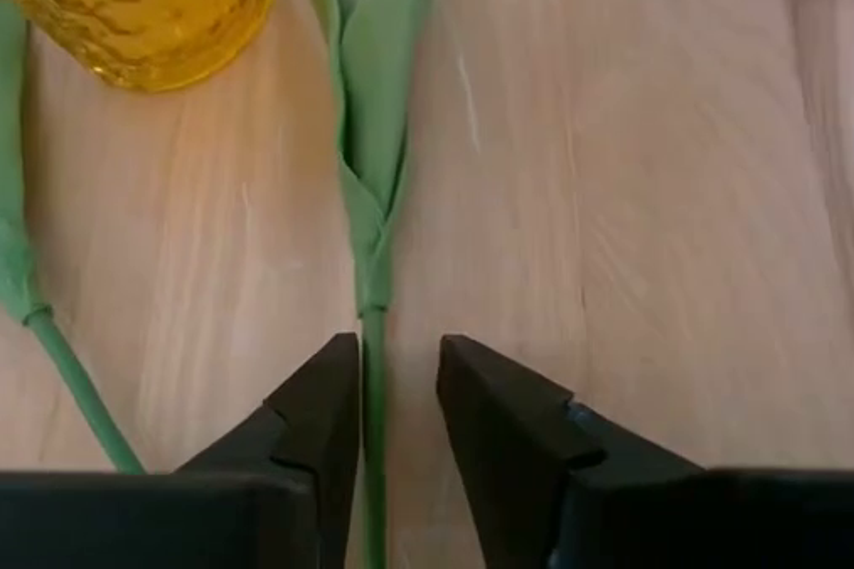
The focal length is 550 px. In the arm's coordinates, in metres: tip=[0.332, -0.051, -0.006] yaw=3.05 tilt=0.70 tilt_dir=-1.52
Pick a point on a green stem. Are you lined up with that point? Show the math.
Green stem: at (42, 324)
Spot straight below the gripper: (399, 368)
Gap right in the image ≈ -0.078 m
Gap up in the image ≈ 0.011 m
Image right, in the arm's axes = (cos(yaw), sin(yaw)) = (cos(3.05), sin(3.05)) = (-0.996, 0.091)
Image up, in the arm's axes = (-sin(yaw), cos(yaw)) = (-0.091, -0.996)
Move = gap right · image right + gap up · image up = -0.078 · (-0.996, 0.091) + 0.011 · (-0.091, -0.996) = (0.077, -0.018) m
Goal = tip + move = (0.332, -0.051) + (0.077, -0.018) = (0.409, -0.069) m
Length of the move = √(0.077² + (-0.018)²) = 0.079 m
Lined up (within 0.02 m)? 0.079 ≥ 0.02, so no
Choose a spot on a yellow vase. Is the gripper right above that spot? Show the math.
Yellow vase: at (154, 21)
Spot straight below the gripper: (399, 368)
Gap right in the image ≈ -0.051 m
Gap up in the image ≈ 0.074 m
Image right, in the arm's axes = (cos(yaw), sin(yaw)) = (cos(3.05), sin(3.05)) = (-0.996, 0.091)
Image up, in the arm's axes = (-sin(yaw), cos(yaw)) = (-0.091, -0.996)
Move = gap right · image right + gap up · image up = -0.051 · (-0.996, 0.091) + 0.074 · (-0.091, -0.996) = (0.044, -0.078) m
Goal = tip + move = (0.332, -0.051) + (0.044, -0.078) = (0.376, -0.129) m
Length of the move = √(0.044² + (-0.078)²) = 0.090 m
Lined up (within 0.02 m)? 0.090 ≥ 0.02, so no
